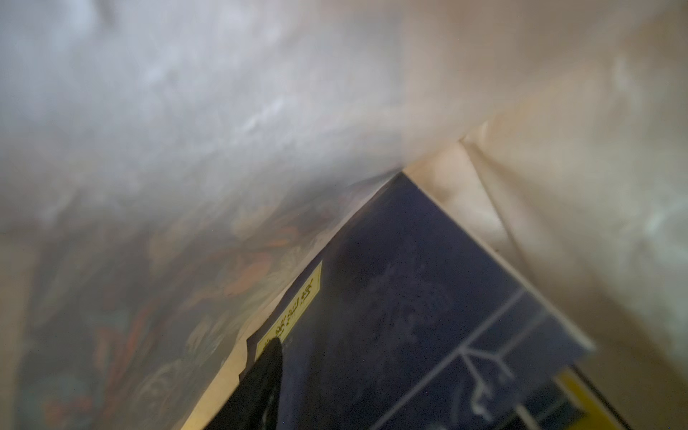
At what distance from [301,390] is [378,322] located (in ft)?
0.163

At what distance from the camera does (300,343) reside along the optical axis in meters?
0.130

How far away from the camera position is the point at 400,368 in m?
0.077

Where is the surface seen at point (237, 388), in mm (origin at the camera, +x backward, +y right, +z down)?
(-68, -29, 46)

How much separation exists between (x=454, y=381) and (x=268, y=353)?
5.8 centimetres

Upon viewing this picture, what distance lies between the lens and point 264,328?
18.2 centimetres

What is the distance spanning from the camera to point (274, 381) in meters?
0.078

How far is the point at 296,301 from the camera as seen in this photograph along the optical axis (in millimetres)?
162

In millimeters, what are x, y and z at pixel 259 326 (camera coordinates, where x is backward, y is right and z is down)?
(-188, -64, 83)

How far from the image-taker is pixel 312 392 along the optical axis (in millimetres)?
102

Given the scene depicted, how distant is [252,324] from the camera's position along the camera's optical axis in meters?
0.184

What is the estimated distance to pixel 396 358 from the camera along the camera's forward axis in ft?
0.264

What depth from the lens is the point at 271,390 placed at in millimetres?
76

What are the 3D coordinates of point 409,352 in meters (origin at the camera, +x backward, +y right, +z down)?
(-0.078, 0.022, 0.042)
